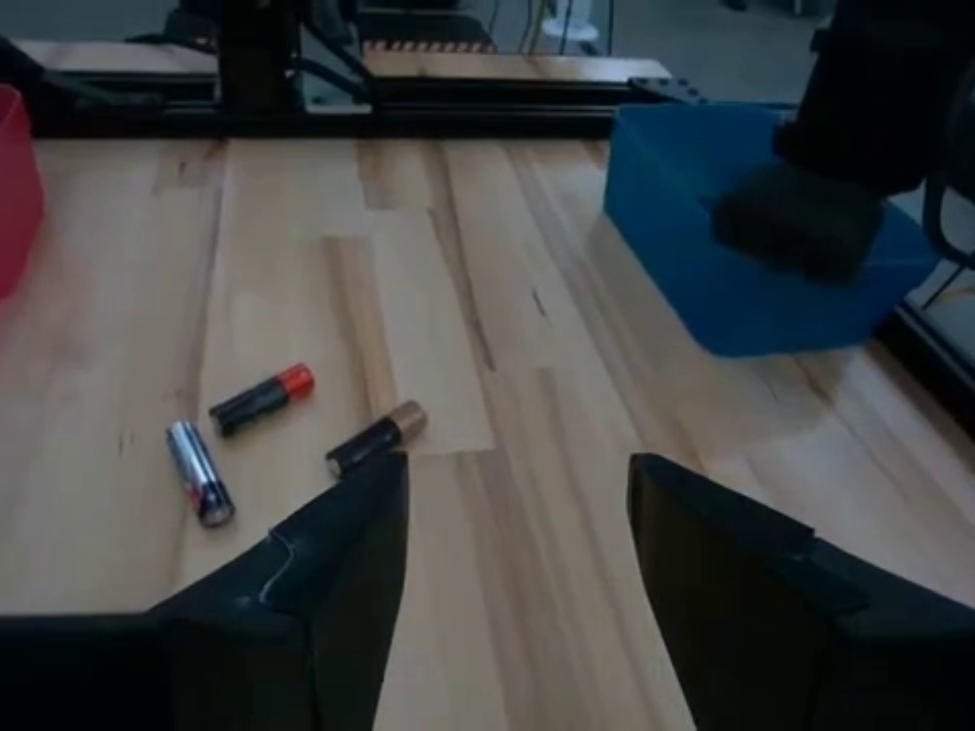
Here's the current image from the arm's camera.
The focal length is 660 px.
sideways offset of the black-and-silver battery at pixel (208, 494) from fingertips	10.9 cm left
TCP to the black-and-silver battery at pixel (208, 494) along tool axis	12.9 cm
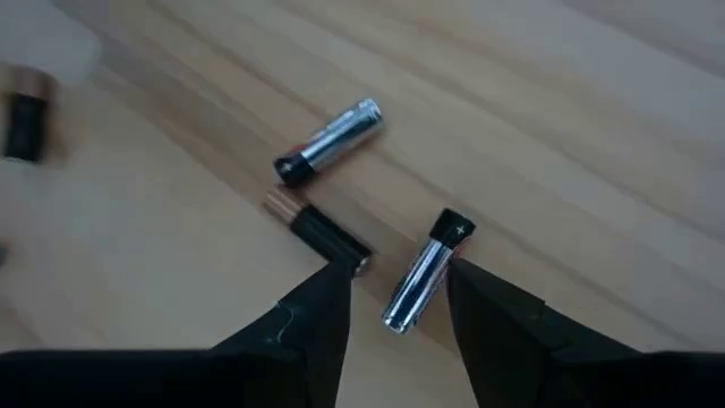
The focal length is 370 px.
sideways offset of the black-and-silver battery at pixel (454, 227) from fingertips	2.2 cm right
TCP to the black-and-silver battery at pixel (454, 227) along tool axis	2.8 cm
